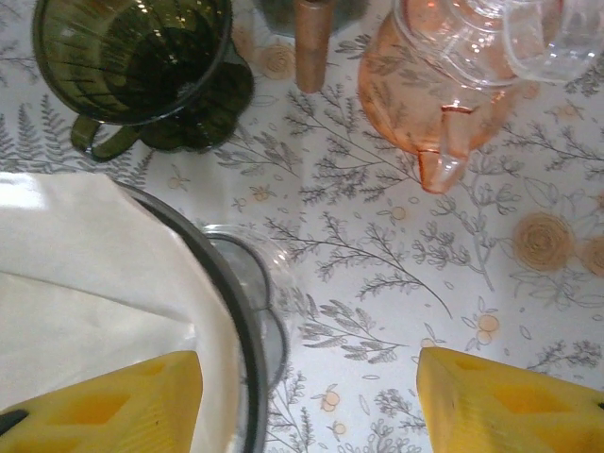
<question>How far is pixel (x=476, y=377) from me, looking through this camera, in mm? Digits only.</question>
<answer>72</answer>
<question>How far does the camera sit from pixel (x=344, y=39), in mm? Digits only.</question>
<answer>264</answer>
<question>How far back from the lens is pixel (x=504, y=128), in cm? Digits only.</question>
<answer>25.2</answer>
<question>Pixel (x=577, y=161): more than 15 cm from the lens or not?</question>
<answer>Yes.</answer>
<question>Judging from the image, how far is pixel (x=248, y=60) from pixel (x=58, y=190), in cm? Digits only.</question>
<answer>21.7</answer>
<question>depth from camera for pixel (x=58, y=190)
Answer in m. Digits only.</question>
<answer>0.083</answer>
